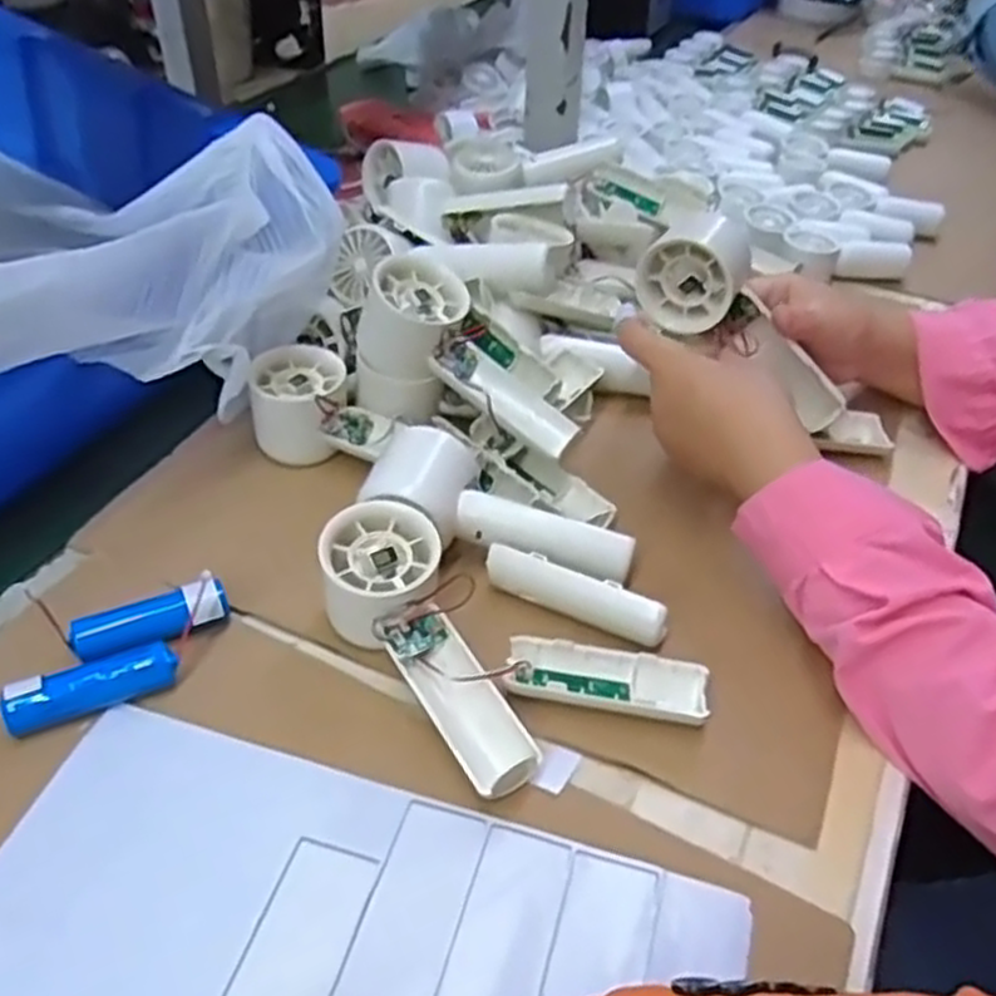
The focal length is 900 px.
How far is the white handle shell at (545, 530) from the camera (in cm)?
48.0
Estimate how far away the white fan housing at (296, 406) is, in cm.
54.8
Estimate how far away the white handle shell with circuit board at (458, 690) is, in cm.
41.3
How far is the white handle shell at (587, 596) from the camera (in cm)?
46.1
